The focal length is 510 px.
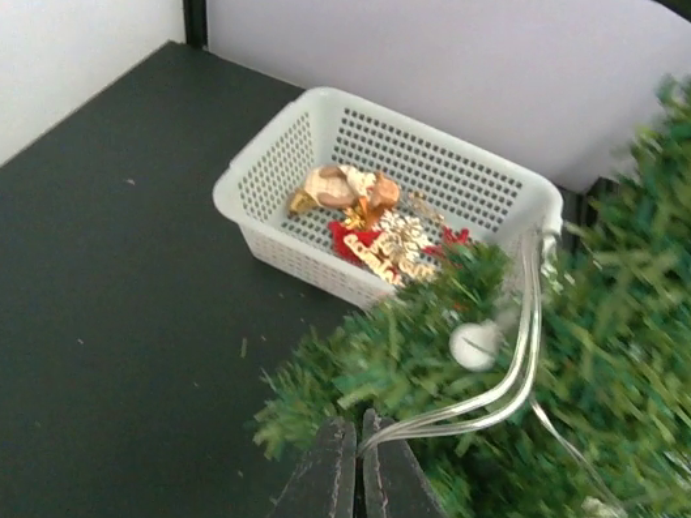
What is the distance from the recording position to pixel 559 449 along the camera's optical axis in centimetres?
16.9

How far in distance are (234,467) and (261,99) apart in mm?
549

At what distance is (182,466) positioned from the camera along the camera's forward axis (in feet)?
1.493

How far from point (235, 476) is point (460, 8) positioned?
665 mm

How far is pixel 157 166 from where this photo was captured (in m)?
0.673

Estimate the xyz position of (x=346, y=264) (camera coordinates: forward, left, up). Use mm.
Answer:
(493, -1, -5)

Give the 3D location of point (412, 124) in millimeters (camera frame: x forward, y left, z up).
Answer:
(649, -84, 170)

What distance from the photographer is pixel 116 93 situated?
74.9 cm

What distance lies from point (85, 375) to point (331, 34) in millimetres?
619

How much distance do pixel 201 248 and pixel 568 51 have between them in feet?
1.855

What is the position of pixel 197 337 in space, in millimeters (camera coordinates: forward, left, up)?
(535, 153, -81)

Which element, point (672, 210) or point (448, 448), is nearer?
point (672, 210)

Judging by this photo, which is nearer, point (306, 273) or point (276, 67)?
point (306, 273)

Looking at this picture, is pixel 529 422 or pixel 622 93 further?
pixel 622 93

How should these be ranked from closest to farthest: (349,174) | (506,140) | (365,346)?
(365,346) < (349,174) < (506,140)

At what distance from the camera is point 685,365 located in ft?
0.470

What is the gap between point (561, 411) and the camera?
163 millimetres

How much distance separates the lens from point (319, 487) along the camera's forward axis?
0.065 meters

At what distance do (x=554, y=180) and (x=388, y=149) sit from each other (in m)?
0.350

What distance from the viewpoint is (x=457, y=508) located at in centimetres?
20.3

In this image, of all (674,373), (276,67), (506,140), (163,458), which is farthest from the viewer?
(276,67)

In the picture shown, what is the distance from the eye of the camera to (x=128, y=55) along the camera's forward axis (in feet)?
2.548
